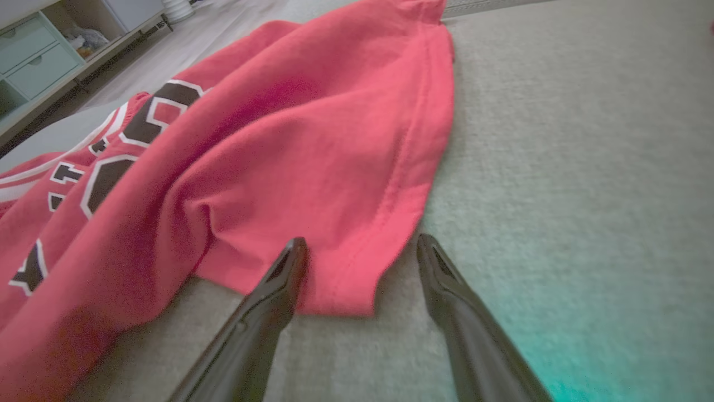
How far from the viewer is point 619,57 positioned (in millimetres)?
135

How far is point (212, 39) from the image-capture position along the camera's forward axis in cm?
178.8

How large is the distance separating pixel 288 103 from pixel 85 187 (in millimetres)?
107

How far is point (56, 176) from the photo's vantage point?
0.504 feet

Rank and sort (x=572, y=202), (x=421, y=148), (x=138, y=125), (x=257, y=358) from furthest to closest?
1. (x=138, y=125)
2. (x=421, y=148)
3. (x=572, y=202)
4. (x=257, y=358)

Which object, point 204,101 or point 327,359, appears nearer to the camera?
point 327,359

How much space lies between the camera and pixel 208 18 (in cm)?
224.3

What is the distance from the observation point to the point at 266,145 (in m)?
0.118

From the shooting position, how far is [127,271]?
0.108 metres

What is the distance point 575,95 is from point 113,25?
287.7cm

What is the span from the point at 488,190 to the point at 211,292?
0.118 m

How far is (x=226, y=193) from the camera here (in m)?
0.117

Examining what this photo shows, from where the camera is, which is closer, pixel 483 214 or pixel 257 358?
pixel 257 358

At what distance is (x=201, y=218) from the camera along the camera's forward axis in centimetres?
11.8

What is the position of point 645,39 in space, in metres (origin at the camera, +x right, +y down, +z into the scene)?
(0.160, -0.102, 0.141)

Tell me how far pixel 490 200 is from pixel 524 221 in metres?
0.014

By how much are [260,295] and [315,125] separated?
0.076 m

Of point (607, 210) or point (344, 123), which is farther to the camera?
point (344, 123)

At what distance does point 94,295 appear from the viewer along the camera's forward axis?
99mm

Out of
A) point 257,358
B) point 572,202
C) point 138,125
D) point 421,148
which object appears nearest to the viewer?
point 257,358

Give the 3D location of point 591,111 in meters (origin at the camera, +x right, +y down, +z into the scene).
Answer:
(0.101, -0.048, 0.115)

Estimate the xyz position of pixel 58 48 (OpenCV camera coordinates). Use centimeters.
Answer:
(-173.4, -102.2, 148.1)

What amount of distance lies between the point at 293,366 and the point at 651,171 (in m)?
0.139
